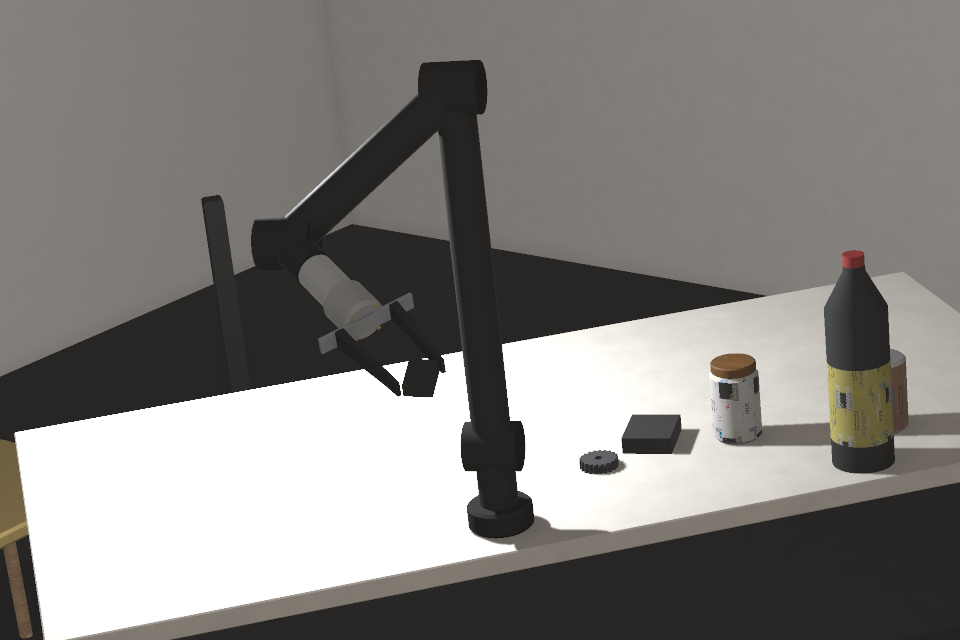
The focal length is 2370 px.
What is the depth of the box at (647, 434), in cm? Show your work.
True size ≈ 8.2 cm
Endpoints: (623, 434), (679, 434)
Size in pixels = 679 - 623 = 56 px
Distance = focal length * true size / size in pixels = 2370 * 8.2 / 56 = 347.0 cm
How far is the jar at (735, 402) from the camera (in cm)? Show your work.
True size ≈ 13.2 cm
Endpoints: (732, 353), (738, 444)
Size in pixels = sqrt((738 - 732)^2 + (444 - 353)^2) = 91 px
Distance = focal length * true size / size in pixels = 2370 * 13.2 / 91 = 343.8 cm
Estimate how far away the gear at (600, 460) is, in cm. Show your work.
True size ≈ 5.4 cm
Endpoints: (580, 464), (617, 458)
Size in pixels = sqrt((617 - 580)^2 + (464 - 458)^2) = 37 px
Distance = focal length * true size / size in pixels = 2370 * 5.4 / 37 = 345.9 cm
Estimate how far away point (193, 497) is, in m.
3.478
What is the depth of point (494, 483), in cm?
323.1
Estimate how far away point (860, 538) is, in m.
5.205
